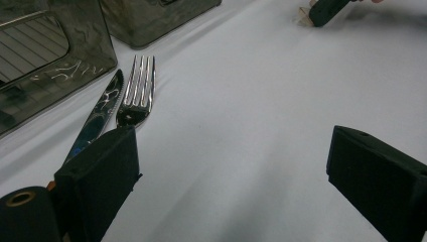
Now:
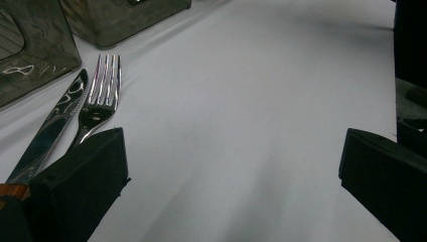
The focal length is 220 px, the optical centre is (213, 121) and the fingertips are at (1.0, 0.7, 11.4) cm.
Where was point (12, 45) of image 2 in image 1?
[59, 49]
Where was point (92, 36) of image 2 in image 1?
[126, 36]
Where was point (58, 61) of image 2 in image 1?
[97, 61]
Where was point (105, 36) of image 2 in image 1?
[138, 36]
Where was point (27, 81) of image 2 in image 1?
[70, 81]
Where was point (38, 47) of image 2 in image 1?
[80, 49]
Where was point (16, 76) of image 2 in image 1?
[61, 78]
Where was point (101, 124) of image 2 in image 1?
[137, 125]
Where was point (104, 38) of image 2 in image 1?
[138, 38]
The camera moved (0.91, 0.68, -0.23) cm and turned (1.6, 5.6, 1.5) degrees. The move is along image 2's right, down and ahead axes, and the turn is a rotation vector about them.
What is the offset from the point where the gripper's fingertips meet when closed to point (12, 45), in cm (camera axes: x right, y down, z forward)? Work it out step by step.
Match in image 1: (59, 49)
Lens distortion: small
Corrected for the turn = (59, 49) rotated by (-1.6, -5.6, -1.5) degrees = (24, 55)
Shift in x = 24 - 12 = 12 px
Pixels from centre = 24 - 213 = -189 px
Depth = (focal length * move right - pixels from centre * move ahead) / shift = (220 * 0.91 - (-189) * (-0.23)) / 12 = (200.2 - 43.47) / 12 = 156.73 / 12 = 13.1 cm
Right of the camera = (x - centre x) * depth / focal length = (12 - 213) * 13.1 / 220 = -12.0 cm
Down from the camera = (y - centre y) * depth / focal length = (45 - 121) * 13.1 / 220 = -4.5 cm
From the fingertips = (right, down, depth) - fingertips = (-12.0, -4.5, 13.1) - (1.0, 0.7, 11.4) = (-13.0, -5.2, 1.7) cm
Between the fingers? no
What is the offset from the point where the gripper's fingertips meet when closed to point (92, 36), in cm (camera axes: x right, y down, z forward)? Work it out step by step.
Match in image 1: (126, 36)
Lens distortion: small
Corrected for the turn = (126, 36) rotated by (-1.6, -5.6, -1.5) degrees = (99, 42)
Shift in x = 99 - 92 = 7 px, too small to triangulate
Depth ~ 20.2 cm
Right of the camera ~ -11.3 cm
Down from the camera ~ -7.8 cm
From the fingertips = (right, down, depth) - fingertips = (-11.3, -7.8, 20.2) - (1.0, 0.7, 11.4) = (-12.3, -8.5, 8.8) cm
Between the fingers? no
